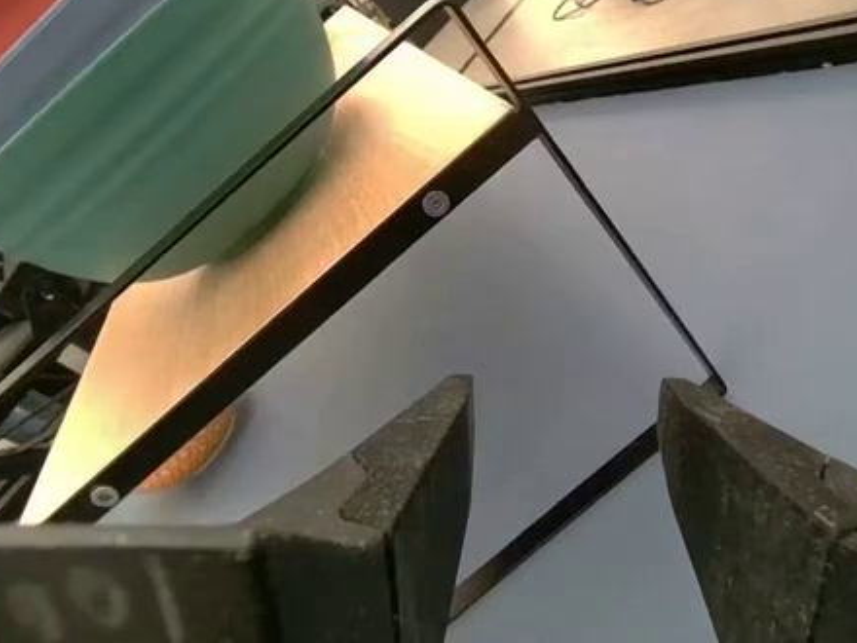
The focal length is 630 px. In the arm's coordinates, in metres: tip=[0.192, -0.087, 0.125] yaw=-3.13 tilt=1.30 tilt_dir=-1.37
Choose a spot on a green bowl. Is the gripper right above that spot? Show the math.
Green bowl: pixel (154, 125)
Going straight down, the gripper lands: below the image
Gap right in the image ≈ -0.093 m
Gap up in the image ≈ 0.100 m
Image right, in the arm's axes = (cos(yaw), sin(yaw)) = (cos(-3.13), sin(-3.13)) = (-1.000, -0.012)
Image up, in the arm's axes = (-sin(yaw), cos(yaw)) = (0.012, -1.000)
Move = gap right × image right + gap up × image up = -0.093 × (-1.000, -0.012) + 0.100 × (0.012, -1.000) = (0.094, -0.099) m
Target = tip + move = (0.192, -0.087) + (0.094, -0.099) = (0.286, -0.186) m
Length of the move = √(0.094² + (-0.099)²) = 0.137 m
Lined up (within 0.02 m)? 0.137 ≥ 0.02, so no
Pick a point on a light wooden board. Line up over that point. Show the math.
Light wooden board: pixel (413, 115)
Going straight down, the gripper lands: below the image
Gap right in the image ≈ -0.045 m
Gap up in the image ≈ 0.145 m
Image right, in the arm's axes = (cos(yaw), sin(yaw)) = (cos(-3.13), sin(-3.13)) = (-1.000, -0.012)
Image up, in the arm's axes = (-sin(yaw), cos(yaw)) = (0.012, -1.000)
Move = gap right × image right + gap up × image up = -0.045 × (-1.000, -0.012) + 0.145 × (0.012, -1.000) = (0.047, -0.144) m
Target = tip + move = (0.192, -0.087) + (0.047, -0.144) = (0.239, -0.231) m
Length of the move = √(0.047² + (-0.144)²) = 0.151 m
Lined up before moving (within 0.02 m)? 0.151 ≥ 0.02, so no
